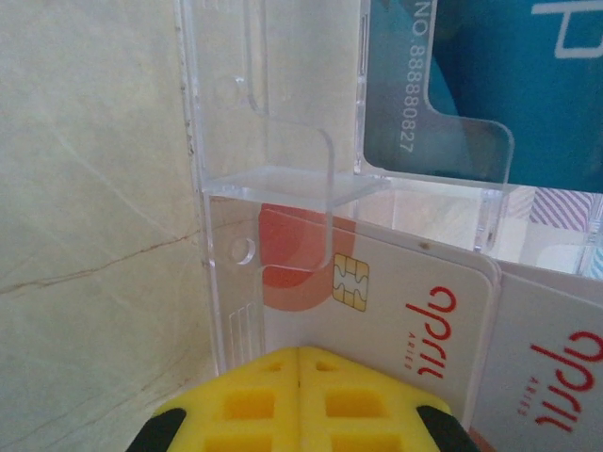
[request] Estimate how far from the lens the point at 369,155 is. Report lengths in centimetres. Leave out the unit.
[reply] 8.2
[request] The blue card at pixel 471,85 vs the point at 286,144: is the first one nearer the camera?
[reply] yes
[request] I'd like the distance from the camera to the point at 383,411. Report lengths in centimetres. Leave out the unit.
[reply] 6.5
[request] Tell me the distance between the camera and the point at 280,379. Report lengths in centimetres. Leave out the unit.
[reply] 7.3
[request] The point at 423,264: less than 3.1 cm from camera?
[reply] no
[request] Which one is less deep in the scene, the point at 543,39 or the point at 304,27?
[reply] point at 543,39
